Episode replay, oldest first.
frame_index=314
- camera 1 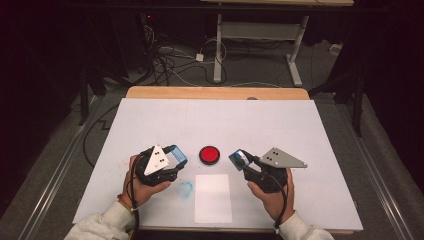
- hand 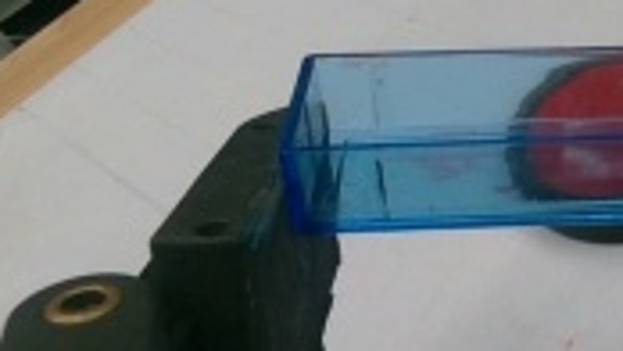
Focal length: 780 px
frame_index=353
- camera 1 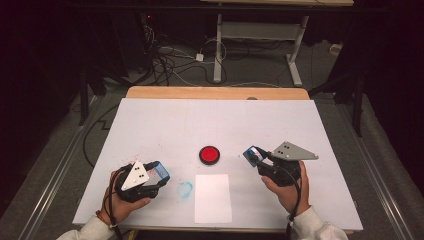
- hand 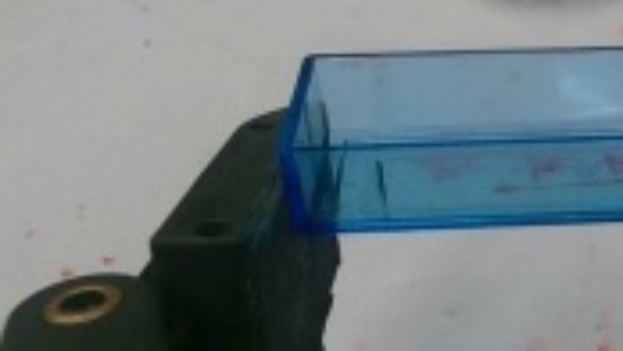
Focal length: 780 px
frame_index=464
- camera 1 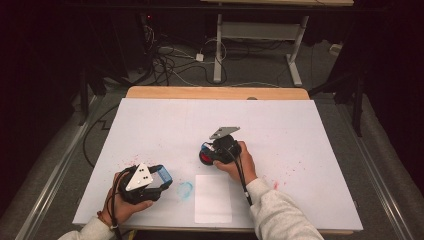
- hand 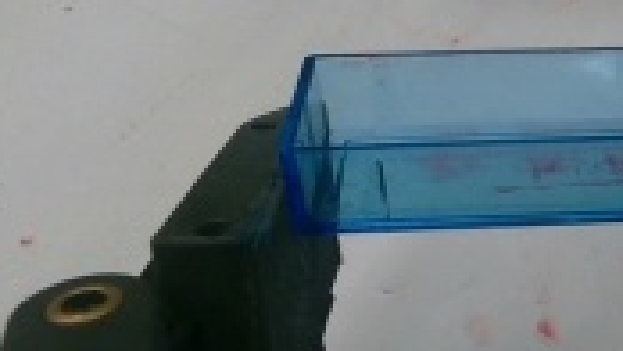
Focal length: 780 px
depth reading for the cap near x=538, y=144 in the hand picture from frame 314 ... 6.8 cm
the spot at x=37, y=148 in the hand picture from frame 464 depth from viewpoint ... 23.8 cm
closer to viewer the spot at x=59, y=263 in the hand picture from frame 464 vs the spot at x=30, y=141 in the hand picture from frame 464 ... The spot at x=59, y=263 in the hand picture from frame 464
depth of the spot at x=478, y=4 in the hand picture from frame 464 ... 21.1 cm
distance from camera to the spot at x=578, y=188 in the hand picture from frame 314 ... 6.8 cm
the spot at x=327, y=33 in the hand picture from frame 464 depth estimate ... 22.5 cm
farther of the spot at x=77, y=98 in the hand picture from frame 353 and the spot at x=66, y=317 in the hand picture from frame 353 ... The spot at x=77, y=98 in the hand picture from frame 353
